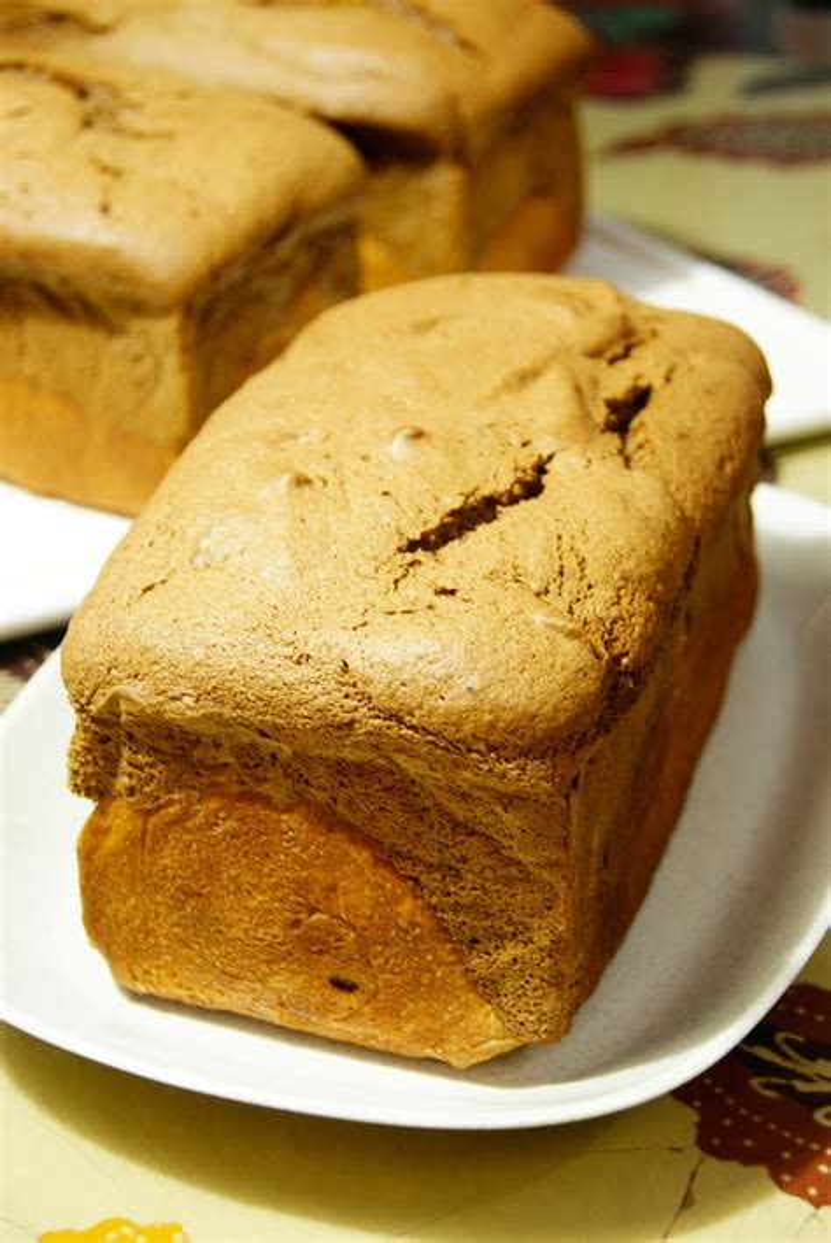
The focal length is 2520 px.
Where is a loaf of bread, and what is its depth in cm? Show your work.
Location: (421, 667)
Edges: (218, 1003), (632, 302)
Size in pixels = √((632 - 218)² + (1003 - 302)²) = 814 px
Physical size ≈ 16.0 cm
Depth = focal length · physical size / size in pixels = 2520 · 16.0 / 814 = 49.5 cm
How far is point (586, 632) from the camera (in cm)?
48.3
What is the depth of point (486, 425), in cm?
53.3
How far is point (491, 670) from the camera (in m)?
0.47
